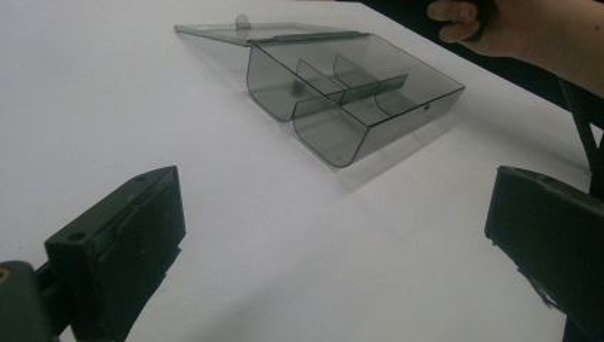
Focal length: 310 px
Estimate the true distance between the box @ (356, 100) and the point at (476, 218). (Unit: inches) Format: JSON
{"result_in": 5.8}
Give me the depth of the point at (495, 109). (Unit: inches) Format: JSON
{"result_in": 16.5}
Tell me if the box @ (356, 100) is farther away than the point at (476, 218). Format: JSON
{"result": true}
So how far is the point at (495, 109) from the point at (435, 215) (inches)? Format: JSON
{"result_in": 11.2}
how much further back is the point at (22, 86) compared to the point at (56, 190)
(Unit: inches) Format: JSON
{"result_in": 1.9}
camera to the point at (435, 215) distance pls
(Unit: inches) Format: JSON
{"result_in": 8.8}
